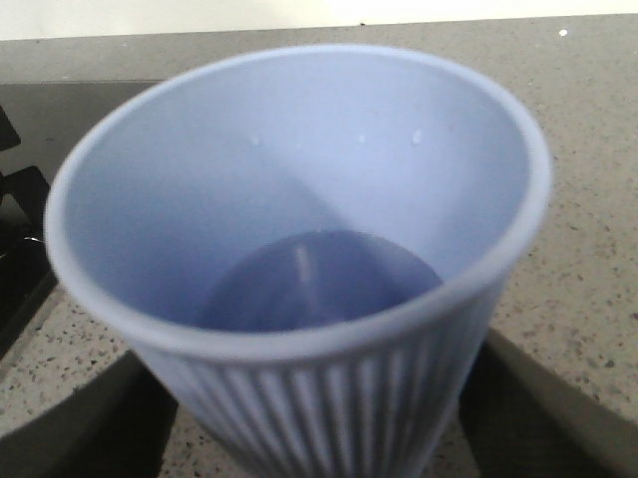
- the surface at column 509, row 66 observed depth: 32.0cm
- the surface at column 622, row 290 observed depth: 18.3cm
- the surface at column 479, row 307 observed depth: 6.6cm
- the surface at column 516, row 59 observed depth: 32.6cm
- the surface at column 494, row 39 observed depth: 35.1cm
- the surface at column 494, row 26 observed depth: 36.6cm
